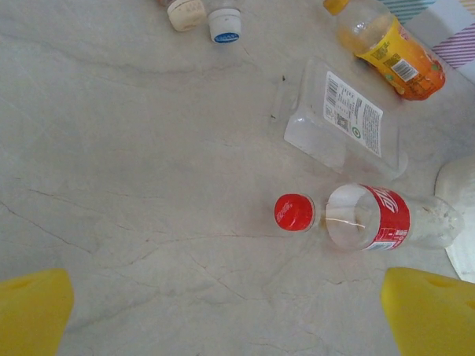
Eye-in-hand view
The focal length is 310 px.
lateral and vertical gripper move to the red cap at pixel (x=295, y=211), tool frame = Right: 6 cm and down: 6 cm
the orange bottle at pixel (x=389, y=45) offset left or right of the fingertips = Right: 21 cm
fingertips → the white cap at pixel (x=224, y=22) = 26 cm
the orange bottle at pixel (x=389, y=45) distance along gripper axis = 36 cm
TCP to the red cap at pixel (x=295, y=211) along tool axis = 13 cm
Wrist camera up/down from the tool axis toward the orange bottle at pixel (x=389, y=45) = Up
